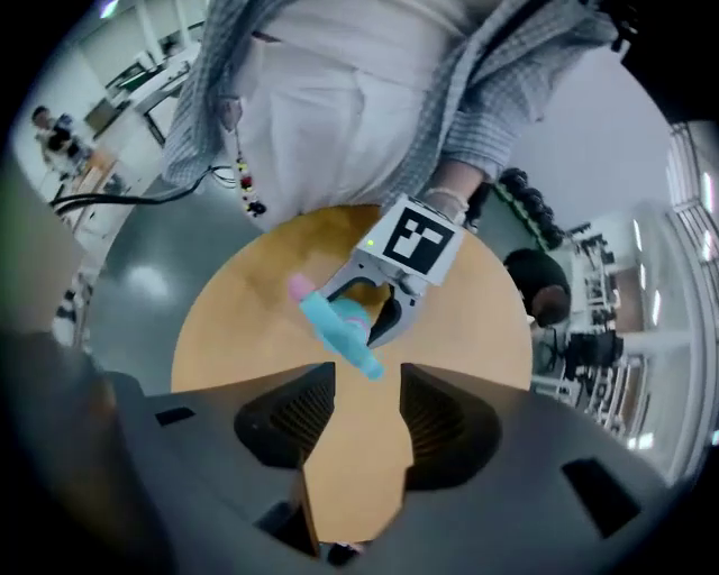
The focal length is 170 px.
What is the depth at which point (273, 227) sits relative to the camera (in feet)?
1.031

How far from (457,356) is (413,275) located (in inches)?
11.84

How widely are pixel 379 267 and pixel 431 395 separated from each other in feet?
0.488

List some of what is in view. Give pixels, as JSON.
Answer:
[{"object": "bottle", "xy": [336, 332]}]

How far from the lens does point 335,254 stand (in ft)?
1.058

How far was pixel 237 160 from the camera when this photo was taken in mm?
178

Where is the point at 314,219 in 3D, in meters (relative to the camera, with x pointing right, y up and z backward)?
(-0.100, 0.130, -0.324)

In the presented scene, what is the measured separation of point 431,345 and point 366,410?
0.623 ft

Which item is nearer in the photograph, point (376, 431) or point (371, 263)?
point (371, 263)

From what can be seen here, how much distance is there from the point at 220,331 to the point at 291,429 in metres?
0.310

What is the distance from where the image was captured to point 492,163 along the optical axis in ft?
0.501

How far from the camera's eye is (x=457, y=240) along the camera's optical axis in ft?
0.474

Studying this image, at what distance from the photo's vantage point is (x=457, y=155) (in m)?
0.169

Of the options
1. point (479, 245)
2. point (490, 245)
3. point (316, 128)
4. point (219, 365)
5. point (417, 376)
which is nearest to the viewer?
point (417, 376)

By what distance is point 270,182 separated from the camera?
0.721ft

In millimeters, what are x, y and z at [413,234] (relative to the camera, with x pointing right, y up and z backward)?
(47, 46, -150)

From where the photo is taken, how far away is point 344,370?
292 mm

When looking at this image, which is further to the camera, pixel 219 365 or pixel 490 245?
pixel 490 245
